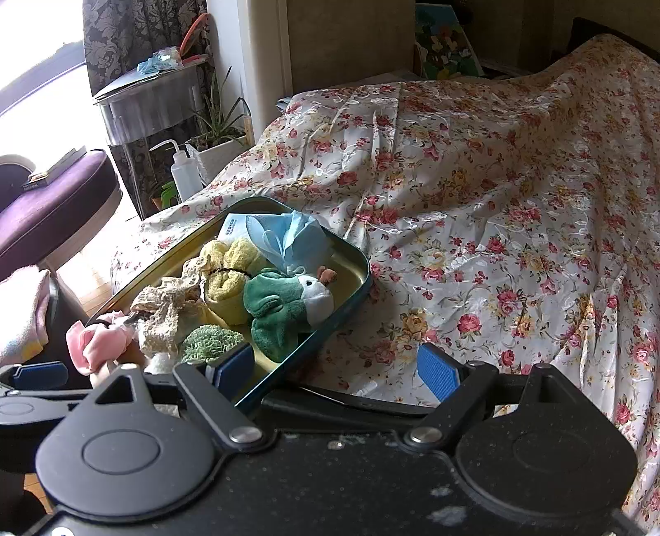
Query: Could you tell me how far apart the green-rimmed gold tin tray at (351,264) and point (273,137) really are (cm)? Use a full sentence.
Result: The green-rimmed gold tin tray at (351,264) and point (273,137) are 25.4 cm apart.
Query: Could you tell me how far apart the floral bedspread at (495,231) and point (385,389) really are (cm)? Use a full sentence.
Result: The floral bedspread at (495,231) and point (385,389) are 23.5 cm apart.
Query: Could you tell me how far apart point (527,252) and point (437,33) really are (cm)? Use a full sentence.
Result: Point (527,252) and point (437,33) are 67.7 cm apart.
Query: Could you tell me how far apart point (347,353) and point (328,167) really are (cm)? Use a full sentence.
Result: Point (347,353) and point (328,167) are 24.1 cm apart.
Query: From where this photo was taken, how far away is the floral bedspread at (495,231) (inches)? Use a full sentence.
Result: In camera coordinates, the floral bedspread at (495,231) has a depth of 13.7 in.
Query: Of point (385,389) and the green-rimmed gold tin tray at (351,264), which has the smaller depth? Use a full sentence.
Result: Comparing point (385,389) and the green-rimmed gold tin tray at (351,264), the smaller distance from the camera belongs to point (385,389).
